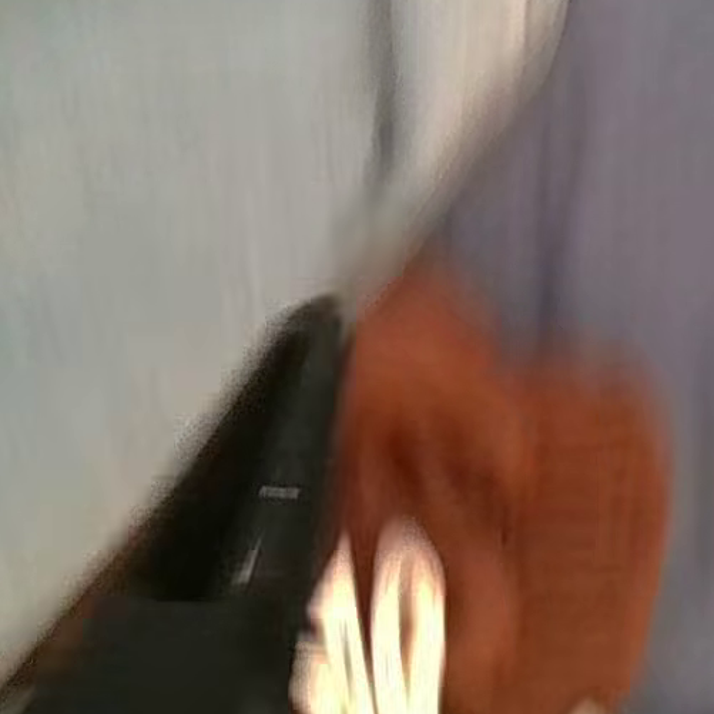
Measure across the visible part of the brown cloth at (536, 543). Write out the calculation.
Real span ~ 10.7 cm
Opposite edges: (379, 299), (630, 689)
Apparent span = sqrt((630 - 379)**2 + (689 - 299)**2) = 464 px
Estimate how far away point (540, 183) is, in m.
0.231
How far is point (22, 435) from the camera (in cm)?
18.2
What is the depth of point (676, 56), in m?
0.235
